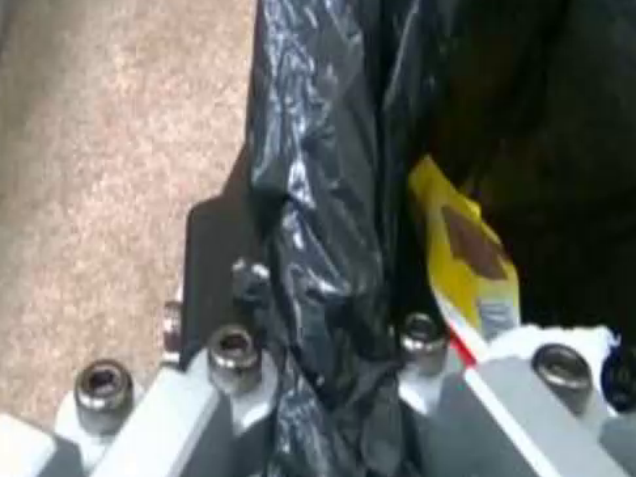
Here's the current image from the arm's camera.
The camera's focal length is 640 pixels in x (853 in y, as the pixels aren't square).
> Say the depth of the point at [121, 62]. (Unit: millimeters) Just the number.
591
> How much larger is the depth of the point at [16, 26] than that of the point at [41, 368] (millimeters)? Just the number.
161
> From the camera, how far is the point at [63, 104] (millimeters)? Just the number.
566
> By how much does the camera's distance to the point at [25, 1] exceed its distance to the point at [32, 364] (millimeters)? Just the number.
179
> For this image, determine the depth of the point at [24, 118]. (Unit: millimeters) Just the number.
557
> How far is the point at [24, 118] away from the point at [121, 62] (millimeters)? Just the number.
102
